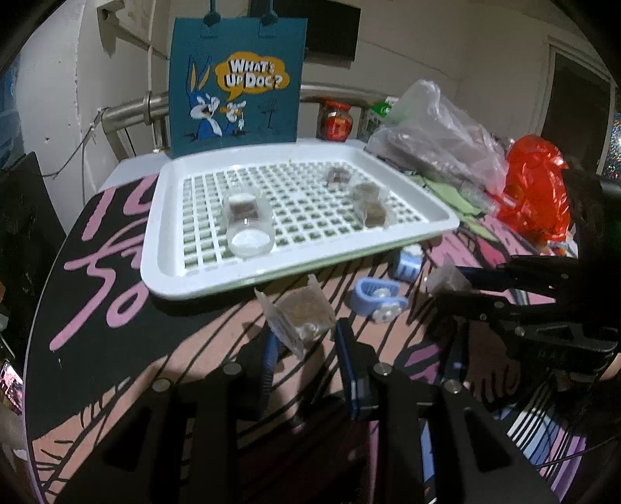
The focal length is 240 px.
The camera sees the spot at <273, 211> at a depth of 24 cm.
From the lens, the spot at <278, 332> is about 11 cm away.
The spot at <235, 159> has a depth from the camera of 32 cm.
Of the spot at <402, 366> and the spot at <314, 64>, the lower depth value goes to the spot at <402, 366>.
